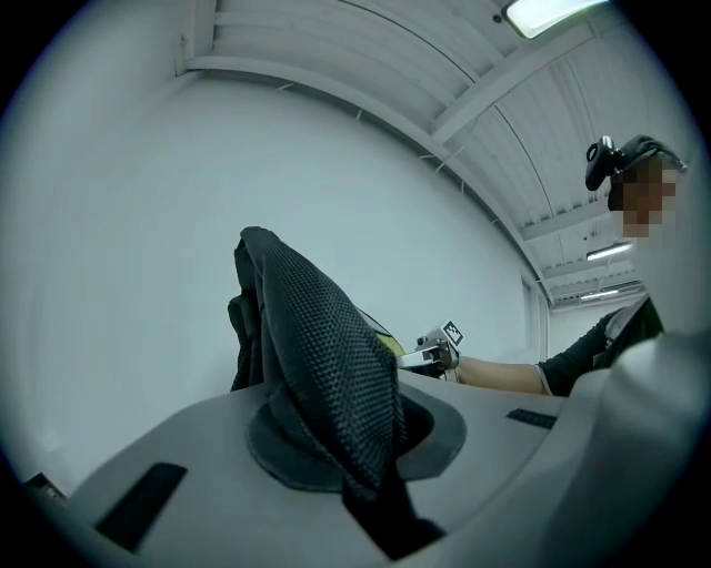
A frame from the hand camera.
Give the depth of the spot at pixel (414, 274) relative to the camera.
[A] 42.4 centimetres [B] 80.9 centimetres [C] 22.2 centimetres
B

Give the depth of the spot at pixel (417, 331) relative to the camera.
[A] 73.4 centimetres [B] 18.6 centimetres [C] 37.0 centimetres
A

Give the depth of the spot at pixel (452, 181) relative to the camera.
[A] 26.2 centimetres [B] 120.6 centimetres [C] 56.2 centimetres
B

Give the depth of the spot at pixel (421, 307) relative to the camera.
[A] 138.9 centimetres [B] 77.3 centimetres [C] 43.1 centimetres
B

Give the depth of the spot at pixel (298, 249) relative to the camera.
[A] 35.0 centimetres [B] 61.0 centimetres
B

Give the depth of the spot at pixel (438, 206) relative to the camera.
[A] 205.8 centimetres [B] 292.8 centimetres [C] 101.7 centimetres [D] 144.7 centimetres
C

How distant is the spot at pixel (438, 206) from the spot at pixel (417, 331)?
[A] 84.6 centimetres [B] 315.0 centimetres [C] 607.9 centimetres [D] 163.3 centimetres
A

